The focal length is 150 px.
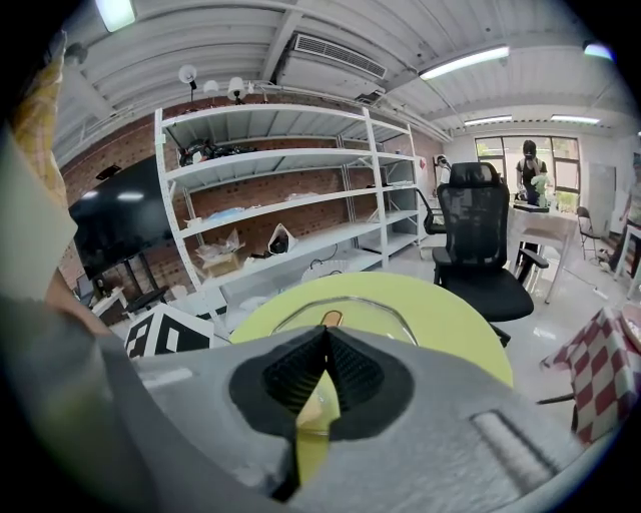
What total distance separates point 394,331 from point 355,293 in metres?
0.167

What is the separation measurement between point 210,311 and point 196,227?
2.227 feet

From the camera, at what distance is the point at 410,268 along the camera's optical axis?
1842mm

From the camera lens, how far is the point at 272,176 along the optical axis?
1648 mm

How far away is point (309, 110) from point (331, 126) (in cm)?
54.9

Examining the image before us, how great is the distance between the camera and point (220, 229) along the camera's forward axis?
149.4cm

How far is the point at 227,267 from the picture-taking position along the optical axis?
108.6 cm

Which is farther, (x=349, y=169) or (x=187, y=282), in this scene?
(x=349, y=169)

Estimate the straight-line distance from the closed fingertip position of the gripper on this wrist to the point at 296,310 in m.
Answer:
0.300

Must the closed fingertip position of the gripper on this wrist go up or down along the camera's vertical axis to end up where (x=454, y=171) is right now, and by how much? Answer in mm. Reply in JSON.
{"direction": "up", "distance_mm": 590}

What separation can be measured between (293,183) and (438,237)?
269.5 centimetres

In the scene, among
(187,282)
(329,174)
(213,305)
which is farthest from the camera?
(329,174)

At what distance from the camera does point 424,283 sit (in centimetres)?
38.6

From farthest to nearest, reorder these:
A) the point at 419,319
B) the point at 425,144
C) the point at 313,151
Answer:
the point at 425,144 > the point at 313,151 > the point at 419,319

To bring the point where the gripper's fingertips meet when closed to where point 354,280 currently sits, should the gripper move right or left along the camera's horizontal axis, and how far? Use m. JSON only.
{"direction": "right", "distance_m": 0.107}

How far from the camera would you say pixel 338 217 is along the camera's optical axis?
2.228 metres

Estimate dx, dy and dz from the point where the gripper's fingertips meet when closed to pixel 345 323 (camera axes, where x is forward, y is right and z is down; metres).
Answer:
(0.215, 0.056, 0.107)

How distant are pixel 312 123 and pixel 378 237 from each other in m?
2.004

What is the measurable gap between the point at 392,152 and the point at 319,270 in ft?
8.621

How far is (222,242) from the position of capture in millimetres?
1365

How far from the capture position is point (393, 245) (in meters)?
2.161

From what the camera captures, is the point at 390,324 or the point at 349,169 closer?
the point at 390,324

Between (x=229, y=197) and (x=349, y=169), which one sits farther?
(x=349, y=169)

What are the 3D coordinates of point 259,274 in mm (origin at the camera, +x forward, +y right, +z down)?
(1778, -780, 273)

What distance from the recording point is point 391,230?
2773mm

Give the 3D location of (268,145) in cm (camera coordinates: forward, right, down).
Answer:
(151.4, -63.7, -124.1)

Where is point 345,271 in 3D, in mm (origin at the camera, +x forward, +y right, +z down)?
(1239, 179, 159)
